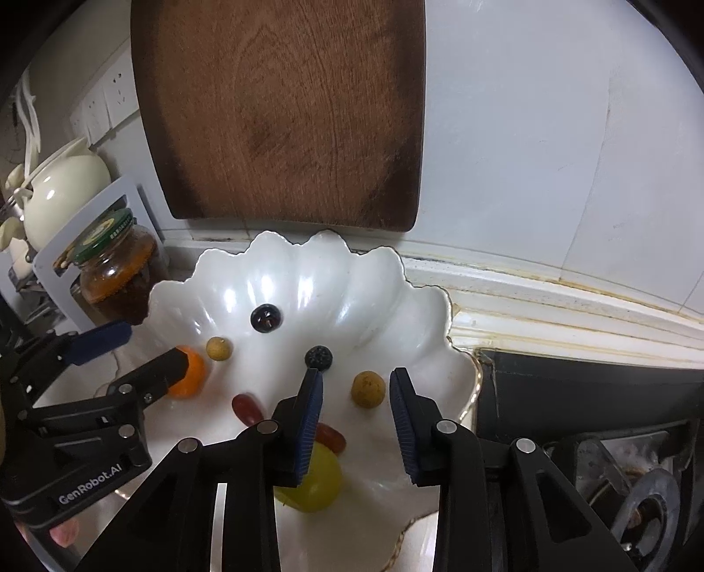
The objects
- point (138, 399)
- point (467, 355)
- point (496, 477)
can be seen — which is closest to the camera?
point (496, 477)

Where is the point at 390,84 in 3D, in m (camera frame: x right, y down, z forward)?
(0.021, -0.130, 0.122)

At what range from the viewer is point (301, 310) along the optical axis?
0.841 ft

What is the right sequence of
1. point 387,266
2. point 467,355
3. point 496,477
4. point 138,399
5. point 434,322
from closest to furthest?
point 496,477 → point 138,399 → point 467,355 → point 434,322 → point 387,266

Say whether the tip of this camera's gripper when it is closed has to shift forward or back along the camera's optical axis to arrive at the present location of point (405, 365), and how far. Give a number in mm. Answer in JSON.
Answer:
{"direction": "forward", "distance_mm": 74}

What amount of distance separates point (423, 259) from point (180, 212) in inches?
10.51

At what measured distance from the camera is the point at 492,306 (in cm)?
25.2

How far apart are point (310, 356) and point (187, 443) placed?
15.4 centimetres

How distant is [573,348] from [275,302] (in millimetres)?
315

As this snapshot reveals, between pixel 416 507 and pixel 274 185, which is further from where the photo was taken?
pixel 274 185

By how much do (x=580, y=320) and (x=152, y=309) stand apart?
44.5 centimetres

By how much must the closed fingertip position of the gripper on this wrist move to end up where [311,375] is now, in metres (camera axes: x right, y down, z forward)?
(-0.019, -0.007, -0.023)

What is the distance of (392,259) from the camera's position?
8.66 inches

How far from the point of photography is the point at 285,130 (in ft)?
0.530

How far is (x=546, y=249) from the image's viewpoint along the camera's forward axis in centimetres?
20.4

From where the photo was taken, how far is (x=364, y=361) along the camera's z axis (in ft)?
0.728

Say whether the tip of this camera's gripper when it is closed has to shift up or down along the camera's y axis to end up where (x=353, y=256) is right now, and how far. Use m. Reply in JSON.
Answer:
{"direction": "up", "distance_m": 0.078}

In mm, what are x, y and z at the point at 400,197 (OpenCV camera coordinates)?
(31, -73, 178)

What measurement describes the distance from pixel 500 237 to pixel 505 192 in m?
0.045

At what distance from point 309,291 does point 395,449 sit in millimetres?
161

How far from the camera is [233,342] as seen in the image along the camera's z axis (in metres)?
0.243

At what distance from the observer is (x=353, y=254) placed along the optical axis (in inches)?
9.48

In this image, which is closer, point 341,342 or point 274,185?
point 274,185

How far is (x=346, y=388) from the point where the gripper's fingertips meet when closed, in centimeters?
8.5

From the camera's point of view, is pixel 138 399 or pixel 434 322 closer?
pixel 138 399

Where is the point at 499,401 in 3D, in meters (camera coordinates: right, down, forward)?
(0.119, 0.082, 0.191)

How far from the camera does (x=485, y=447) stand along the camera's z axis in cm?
7.0
